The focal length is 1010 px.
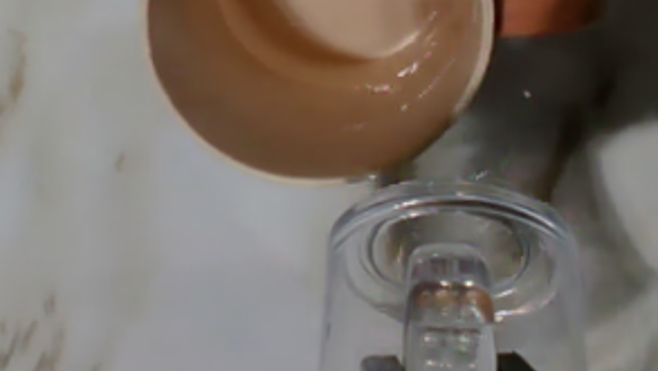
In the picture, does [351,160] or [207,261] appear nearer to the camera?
[351,160]

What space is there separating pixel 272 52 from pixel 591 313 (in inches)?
6.05

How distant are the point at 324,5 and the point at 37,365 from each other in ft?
0.636

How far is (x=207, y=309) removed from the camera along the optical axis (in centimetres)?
39.2

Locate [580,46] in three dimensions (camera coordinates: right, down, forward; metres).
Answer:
(0.083, -0.046, 0.338)

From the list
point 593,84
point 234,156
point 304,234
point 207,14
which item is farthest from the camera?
point 304,234

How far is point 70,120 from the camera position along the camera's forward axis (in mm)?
365

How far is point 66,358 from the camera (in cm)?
40.8

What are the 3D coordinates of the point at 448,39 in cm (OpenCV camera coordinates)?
(3.5, -4.3, 29.8)

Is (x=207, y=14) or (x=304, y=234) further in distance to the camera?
(x=304, y=234)

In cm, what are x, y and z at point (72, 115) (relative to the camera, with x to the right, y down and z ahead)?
(-9.3, -2.5, 36.4)

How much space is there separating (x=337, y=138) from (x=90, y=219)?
0.469 ft

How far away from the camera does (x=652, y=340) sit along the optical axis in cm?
38.0

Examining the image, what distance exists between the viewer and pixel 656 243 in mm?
364

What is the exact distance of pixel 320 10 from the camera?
33.0cm

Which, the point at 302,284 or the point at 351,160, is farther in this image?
the point at 302,284

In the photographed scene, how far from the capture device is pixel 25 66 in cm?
35.8

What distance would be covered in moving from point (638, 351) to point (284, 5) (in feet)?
0.599

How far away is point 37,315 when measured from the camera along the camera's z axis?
40.1 cm

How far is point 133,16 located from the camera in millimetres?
347

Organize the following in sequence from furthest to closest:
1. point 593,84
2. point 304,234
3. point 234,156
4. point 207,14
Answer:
point 304,234 → point 593,84 → point 207,14 → point 234,156

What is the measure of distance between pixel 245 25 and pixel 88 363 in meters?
0.167

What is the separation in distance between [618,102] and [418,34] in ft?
0.237
